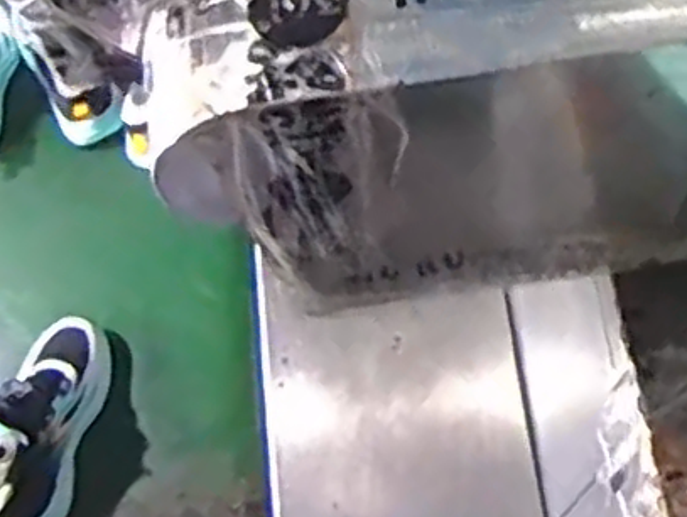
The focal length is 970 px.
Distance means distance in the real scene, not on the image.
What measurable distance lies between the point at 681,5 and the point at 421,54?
8.7 centimetres

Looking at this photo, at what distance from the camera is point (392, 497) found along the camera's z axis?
887 millimetres

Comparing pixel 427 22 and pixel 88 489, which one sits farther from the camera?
pixel 88 489

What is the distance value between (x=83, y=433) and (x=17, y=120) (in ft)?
1.19

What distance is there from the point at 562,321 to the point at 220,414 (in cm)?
33.4

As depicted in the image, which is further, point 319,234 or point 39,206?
point 39,206

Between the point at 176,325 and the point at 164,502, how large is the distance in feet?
0.55

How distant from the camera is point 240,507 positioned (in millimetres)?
911

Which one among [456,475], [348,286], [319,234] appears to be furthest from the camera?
[456,475]

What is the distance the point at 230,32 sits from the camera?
0.33m

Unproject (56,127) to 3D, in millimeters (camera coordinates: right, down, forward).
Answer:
(-312, -143, 1076)

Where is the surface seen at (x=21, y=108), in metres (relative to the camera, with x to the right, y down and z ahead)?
(-0.354, -0.165, 1.090)

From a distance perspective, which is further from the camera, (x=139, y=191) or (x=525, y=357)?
(x=139, y=191)

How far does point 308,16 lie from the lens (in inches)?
12.88

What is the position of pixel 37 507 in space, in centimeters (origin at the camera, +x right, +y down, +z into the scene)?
(-27.1, 22.1, 89.1)

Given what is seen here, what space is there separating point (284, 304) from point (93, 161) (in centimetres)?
27.9

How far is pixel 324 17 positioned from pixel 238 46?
31mm

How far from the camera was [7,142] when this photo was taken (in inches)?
42.48

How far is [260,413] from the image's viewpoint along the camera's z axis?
36.39 inches

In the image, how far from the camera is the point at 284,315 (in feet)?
3.13

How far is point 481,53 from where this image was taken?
317 mm

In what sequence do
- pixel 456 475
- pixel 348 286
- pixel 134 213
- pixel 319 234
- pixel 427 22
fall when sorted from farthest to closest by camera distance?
pixel 134 213, pixel 456 475, pixel 348 286, pixel 319 234, pixel 427 22

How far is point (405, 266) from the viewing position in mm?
459
